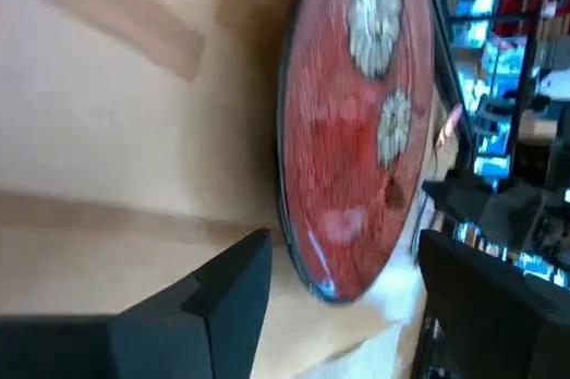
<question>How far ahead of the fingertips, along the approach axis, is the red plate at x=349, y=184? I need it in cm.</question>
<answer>11</answer>
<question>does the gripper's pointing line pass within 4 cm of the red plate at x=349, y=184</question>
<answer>Yes.</answer>
